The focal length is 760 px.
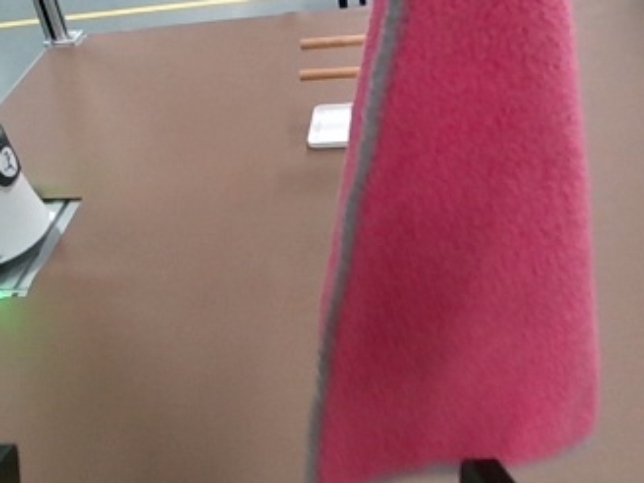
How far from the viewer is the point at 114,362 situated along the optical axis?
792 millimetres

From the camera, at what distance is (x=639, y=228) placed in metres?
0.85

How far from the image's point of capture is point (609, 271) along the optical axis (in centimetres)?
80.3

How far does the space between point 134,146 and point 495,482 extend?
1055mm

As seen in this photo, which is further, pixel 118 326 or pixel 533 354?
pixel 118 326

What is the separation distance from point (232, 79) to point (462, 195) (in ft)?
3.79

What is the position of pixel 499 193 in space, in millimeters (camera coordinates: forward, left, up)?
(146, -34, 9)

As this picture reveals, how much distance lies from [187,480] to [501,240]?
0.58m

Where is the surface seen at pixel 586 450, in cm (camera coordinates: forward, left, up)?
(65.0, -21.9, -17.3)

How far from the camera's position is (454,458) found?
17.1cm

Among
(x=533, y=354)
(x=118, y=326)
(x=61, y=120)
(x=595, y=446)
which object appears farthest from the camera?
(x=61, y=120)

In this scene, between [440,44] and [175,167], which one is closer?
[440,44]

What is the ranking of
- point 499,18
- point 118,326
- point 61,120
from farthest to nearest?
point 61,120
point 118,326
point 499,18

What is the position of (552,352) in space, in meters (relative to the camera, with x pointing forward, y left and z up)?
(0.157, -0.047, -0.022)

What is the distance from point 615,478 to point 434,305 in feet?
1.79

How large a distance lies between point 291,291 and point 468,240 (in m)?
0.69

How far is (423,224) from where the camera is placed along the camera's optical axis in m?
0.15

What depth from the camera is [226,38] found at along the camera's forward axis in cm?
138.9

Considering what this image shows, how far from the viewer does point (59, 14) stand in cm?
146.3

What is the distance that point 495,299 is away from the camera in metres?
0.15

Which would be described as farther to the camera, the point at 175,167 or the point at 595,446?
the point at 175,167

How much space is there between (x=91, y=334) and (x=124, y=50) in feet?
2.48

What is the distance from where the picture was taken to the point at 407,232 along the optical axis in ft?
0.50
